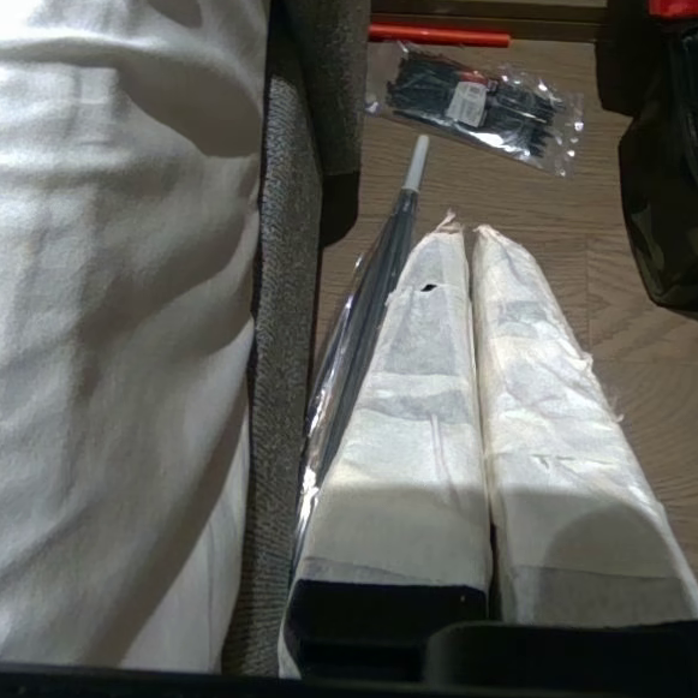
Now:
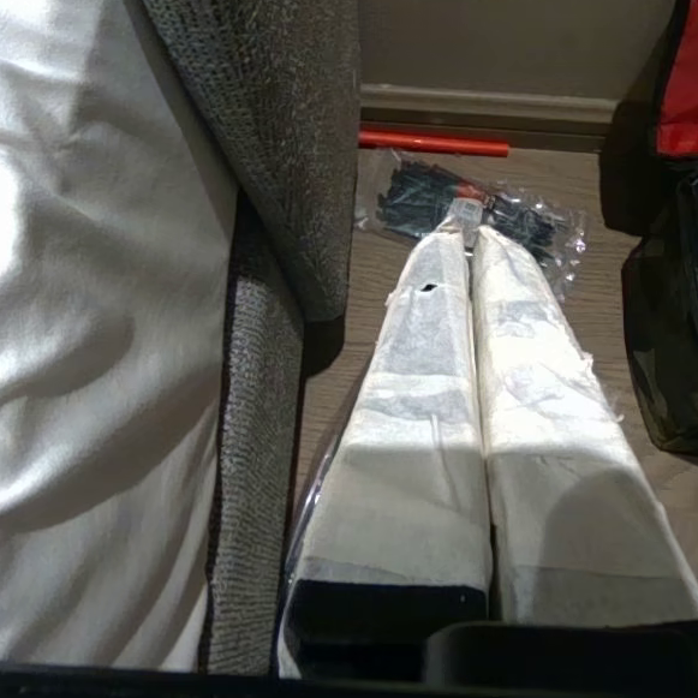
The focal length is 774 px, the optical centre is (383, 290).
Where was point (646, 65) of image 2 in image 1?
out of view
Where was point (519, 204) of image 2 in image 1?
[521, 86]
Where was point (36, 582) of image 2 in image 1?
[140, 146]
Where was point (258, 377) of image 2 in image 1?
[290, 170]
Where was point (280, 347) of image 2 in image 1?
[306, 167]
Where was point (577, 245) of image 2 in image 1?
[576, 125]
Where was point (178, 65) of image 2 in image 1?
out of view
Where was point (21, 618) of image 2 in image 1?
[131, 160]
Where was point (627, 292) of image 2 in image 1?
[624, 165]
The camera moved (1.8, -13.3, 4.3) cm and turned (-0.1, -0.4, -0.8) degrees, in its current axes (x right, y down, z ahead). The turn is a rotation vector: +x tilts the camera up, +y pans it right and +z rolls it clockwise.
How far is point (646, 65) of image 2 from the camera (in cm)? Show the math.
Same point in image 1: out of view, so can't triangulate
Estimated depth ≈ 71.2 cm
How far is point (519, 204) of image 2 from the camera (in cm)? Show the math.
Same point in image 1: (521, 86)
Lens distortion: small
Corrected for the turn = (521, 86) rotated by (0.1, 0.4, 0.8) degrees = (529, 86)
Parallax in y = 86 - 204 = -118 px
Pixels from centre = 86 - 290 = -204 px
Depth = (focal length * move down - pixels from centre * move ahead) / parallax = (774 * (-13.3) - (-204) * 4.3) / (-118) = (-10294.2 - (-877.2)) / (-118) = -9417 / (-118) = 79.8 cm
